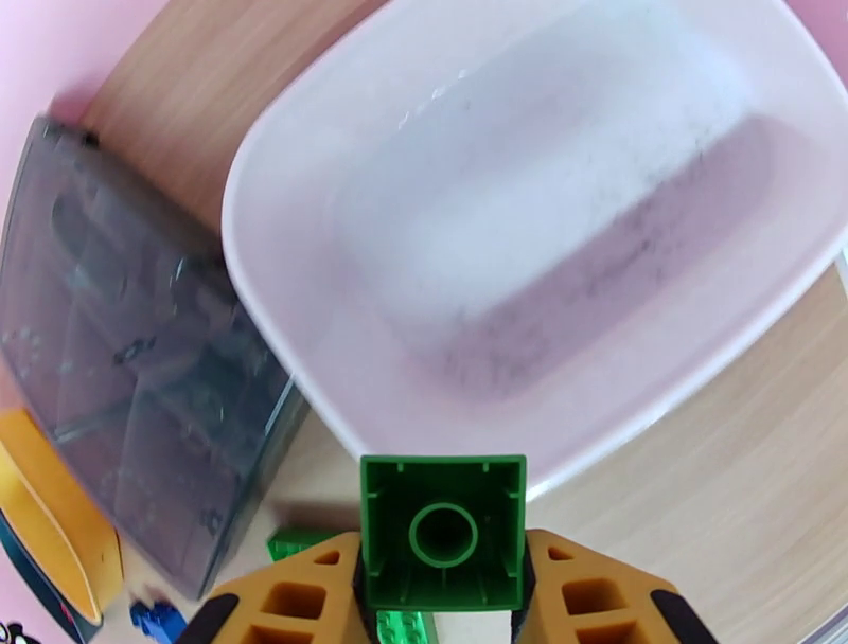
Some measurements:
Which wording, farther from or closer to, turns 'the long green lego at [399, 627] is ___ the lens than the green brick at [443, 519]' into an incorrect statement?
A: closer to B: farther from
A
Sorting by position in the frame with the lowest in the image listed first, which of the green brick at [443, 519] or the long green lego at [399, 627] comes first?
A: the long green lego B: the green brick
A
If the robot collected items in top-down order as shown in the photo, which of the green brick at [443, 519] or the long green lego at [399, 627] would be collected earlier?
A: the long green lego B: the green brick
B
